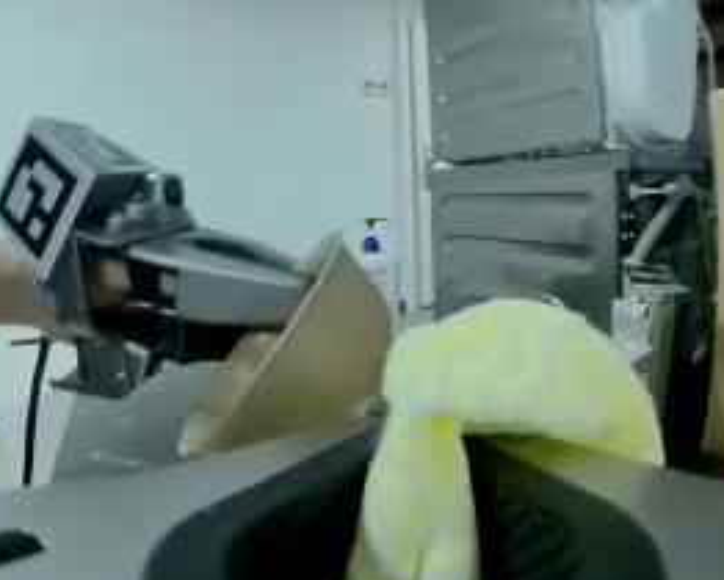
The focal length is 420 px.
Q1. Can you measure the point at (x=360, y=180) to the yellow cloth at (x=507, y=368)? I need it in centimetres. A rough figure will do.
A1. 245 centimetres.

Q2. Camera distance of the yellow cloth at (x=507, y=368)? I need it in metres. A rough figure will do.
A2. 0.08 metres.

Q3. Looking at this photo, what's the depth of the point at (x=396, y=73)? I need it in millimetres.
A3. 2390 millimetres.

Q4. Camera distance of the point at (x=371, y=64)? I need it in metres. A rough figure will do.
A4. 2.32 metres.

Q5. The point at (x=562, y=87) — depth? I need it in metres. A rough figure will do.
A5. 0.60 metres.

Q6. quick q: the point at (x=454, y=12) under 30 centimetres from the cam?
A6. No.

